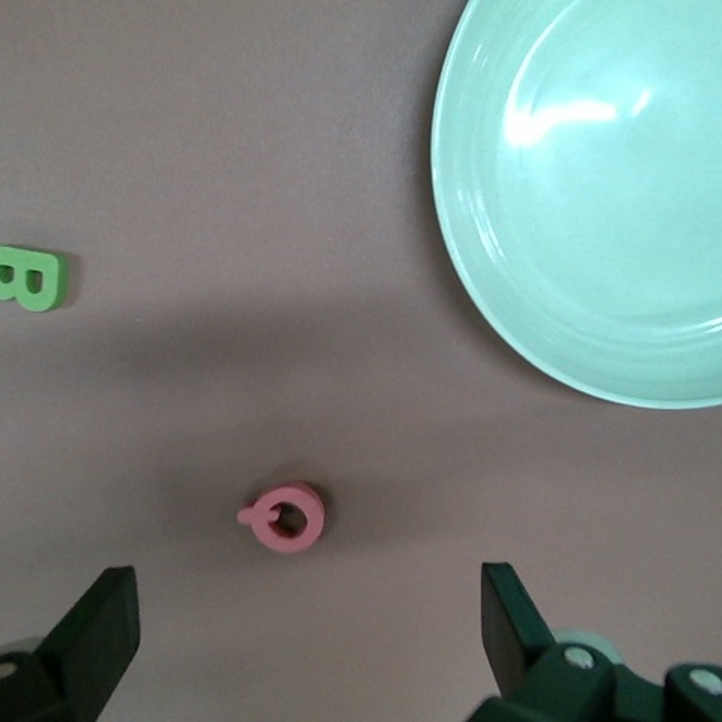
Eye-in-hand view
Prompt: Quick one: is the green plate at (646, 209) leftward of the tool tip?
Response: no

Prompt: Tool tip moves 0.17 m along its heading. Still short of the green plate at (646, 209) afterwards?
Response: no

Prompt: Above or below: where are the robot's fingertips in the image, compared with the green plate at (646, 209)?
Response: below

